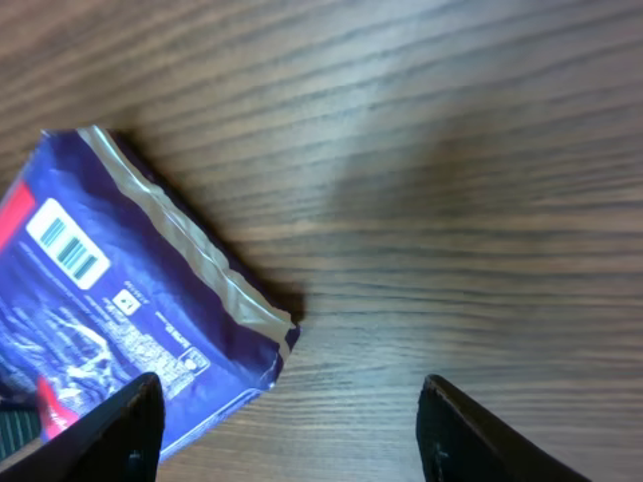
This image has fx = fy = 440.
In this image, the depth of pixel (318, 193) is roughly 19 centimeters.
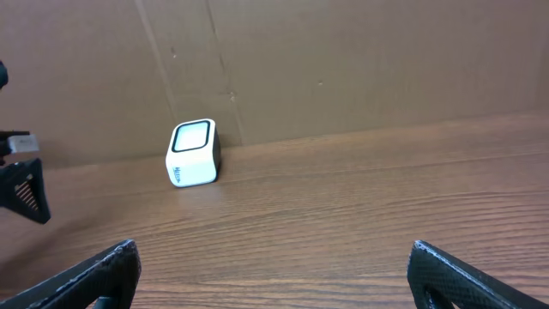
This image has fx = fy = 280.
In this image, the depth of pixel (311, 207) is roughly 40 centimeters.
